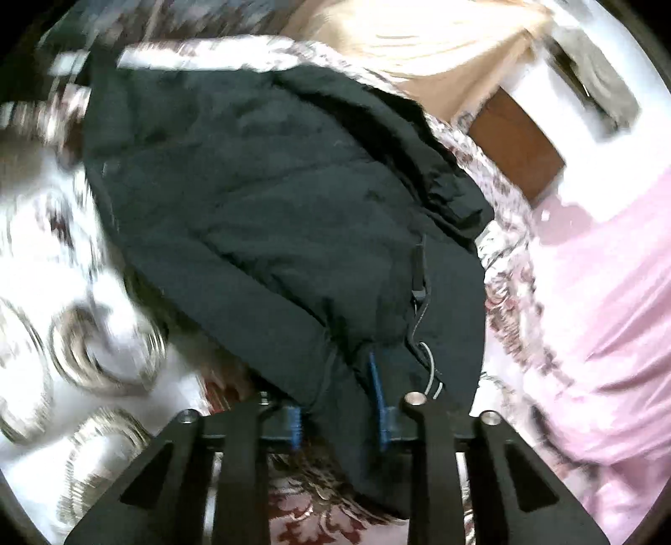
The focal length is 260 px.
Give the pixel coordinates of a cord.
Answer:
(431, 362)

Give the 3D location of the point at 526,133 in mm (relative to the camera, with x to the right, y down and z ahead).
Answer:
(1238, -988, 1126)

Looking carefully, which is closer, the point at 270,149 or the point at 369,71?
the point at 270,149

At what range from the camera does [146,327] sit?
105 mm

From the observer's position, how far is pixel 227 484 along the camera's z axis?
0.146 feet

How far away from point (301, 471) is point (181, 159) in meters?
0.209

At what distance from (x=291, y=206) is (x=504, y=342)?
0.972ft

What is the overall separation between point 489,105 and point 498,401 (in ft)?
5.828

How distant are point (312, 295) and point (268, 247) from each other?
0.038 meters

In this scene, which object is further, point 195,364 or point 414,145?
point 414,145

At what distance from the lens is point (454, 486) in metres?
0.043

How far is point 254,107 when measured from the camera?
0.227 m

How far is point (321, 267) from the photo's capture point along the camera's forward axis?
5.62 inches

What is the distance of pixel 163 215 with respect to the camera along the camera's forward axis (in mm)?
118

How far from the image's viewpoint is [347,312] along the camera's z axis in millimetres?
128

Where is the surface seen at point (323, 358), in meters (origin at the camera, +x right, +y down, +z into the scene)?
(-0.005, 0.031, 0.106)

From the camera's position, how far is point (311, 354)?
0.103 m

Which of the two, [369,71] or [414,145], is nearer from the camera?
[414,145]
